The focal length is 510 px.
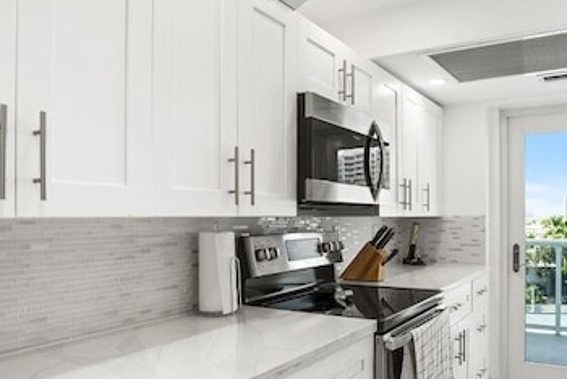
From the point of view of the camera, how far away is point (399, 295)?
232cm

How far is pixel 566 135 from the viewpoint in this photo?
3.57 metres

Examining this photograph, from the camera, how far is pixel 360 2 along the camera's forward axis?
2595 mm

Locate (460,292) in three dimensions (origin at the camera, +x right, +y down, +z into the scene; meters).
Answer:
(1.04, 0.60, 2.88)

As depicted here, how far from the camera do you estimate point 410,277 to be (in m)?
3.01

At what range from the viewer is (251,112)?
1793mm

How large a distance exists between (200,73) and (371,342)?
3.53ft

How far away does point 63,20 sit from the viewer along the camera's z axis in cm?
121

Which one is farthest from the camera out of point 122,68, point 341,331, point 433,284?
point 433,284

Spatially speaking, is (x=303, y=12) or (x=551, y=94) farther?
(x=551, y=94)

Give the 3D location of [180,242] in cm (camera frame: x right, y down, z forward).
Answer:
(-38, 20, 194)

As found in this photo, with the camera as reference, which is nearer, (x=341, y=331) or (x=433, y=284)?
(x=341, y=331)

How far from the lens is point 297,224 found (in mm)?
2661

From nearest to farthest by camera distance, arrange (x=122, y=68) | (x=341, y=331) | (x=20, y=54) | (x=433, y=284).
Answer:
(x=20, y=54) → (x=122, y=68) → (x=341, y=331) → (x=433, y=284)

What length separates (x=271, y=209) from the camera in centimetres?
185

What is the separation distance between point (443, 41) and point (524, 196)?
1766mm

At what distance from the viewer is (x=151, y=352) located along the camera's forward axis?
141cm

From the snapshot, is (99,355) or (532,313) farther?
(532,313)

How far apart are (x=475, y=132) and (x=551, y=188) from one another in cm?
68

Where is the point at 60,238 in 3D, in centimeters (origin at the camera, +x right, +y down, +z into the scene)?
(-65, 15, 153)

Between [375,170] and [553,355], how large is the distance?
2.28 m

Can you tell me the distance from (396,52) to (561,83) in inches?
49.6

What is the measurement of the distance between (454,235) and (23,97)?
327cm
